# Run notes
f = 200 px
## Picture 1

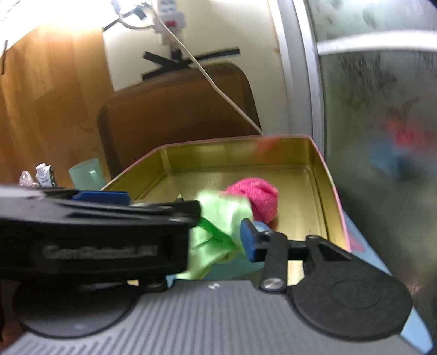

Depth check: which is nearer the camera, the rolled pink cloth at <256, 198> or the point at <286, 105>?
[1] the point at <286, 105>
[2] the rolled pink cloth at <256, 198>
2

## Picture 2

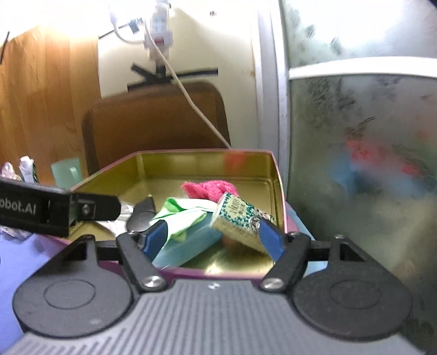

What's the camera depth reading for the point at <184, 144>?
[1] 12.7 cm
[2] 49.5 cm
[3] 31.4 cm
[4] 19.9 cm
2

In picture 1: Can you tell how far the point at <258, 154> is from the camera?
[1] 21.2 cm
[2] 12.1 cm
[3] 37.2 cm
3

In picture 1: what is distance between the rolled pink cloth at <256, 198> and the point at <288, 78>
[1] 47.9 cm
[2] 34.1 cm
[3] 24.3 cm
2

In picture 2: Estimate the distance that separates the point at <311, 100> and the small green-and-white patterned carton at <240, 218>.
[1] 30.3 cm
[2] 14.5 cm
1

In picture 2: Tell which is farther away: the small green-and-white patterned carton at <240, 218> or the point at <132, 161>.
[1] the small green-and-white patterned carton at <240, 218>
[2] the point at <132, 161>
2

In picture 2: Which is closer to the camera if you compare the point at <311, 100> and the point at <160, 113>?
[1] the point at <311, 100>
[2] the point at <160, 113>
1

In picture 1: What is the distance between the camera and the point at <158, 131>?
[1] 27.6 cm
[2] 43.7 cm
2

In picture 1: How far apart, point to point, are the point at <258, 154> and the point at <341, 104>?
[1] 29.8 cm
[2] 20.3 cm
2

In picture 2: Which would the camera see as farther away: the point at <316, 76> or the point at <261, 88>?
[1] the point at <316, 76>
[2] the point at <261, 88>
2

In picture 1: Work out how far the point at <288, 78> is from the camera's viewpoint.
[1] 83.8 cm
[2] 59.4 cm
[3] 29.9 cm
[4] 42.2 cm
4

